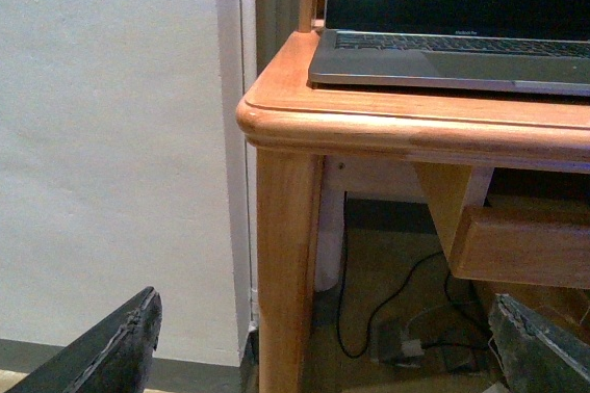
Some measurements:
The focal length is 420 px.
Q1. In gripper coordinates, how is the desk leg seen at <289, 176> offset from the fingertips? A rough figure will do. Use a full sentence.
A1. The hand-frame displacement from the fingertips to the desk leg seen at <289, 176> is 0.01 m left, 0.05 m down and 0.18 m forward.

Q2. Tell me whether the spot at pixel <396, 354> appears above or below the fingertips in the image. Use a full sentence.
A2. The spot at pixel <396, 354> appears below the fingertips in the image.

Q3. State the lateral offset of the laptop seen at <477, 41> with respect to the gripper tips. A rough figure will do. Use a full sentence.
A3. The arm's lateral step to align the jaws with the laptop seen at <477, 41> is 0.19 m right.

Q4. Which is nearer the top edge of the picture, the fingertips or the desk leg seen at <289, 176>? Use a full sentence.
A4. The desk leg seen at <289, 176> is closer to the top edge than the fingertips.

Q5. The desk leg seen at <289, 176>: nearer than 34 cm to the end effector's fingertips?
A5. Yes.

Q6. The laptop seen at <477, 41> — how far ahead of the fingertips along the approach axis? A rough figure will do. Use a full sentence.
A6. Only counting the approach direction, the laptop seen at <477, 41> is forward of the fingertip plane by 0.39 m.

